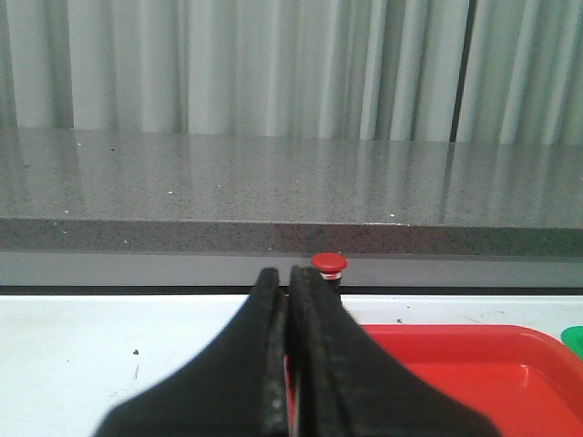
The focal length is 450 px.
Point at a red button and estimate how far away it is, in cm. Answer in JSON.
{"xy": [326, 261], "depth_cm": 47.7}
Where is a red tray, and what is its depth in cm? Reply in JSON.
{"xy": [513, 373], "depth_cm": 42.2}
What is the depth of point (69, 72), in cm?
101.4
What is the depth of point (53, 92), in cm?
102.1
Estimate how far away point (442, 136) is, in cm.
105.0
